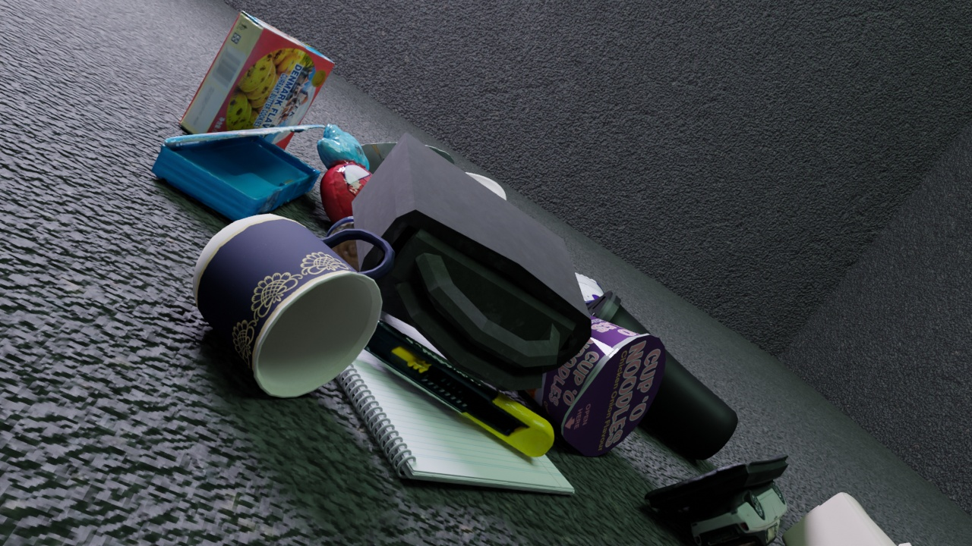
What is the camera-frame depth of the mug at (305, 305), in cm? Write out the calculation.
Opposite edges: (194, 268), (390, 267)
Real span across the line of sight: about 11.8 cm
Span in pixels = sqrt((390 - 194)^2 + (268 - 267)^2) = 196 px
Focal length: about 700 px
Distance = focal length * real span / span in pixels = 700 * 11.8 / 196 = 42.1 cm
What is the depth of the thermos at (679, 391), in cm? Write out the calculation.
Opposite edges: (589, 304), (728, 441)
Real span across the line of sight: about 23.0 cm
Span in pixels = sqrt((728 - 589)^2 + (441 - 304)^2) = 195 px
Distance = focal length * real span / span in pixels = 700 * 23.0 / 195 = 82.6 cm
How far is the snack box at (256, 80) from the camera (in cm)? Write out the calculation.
Opposite edges: (251, 15), (188, 133)
Real span across the line of sight: about 15.4 cm
Span in pixels = sqrt((251 - 188)^2 + (133 - 15)^2) = 134 px
Distance = focal length * real span / span in pixels = 700 * 15.4 / 134 = 80.4 cm
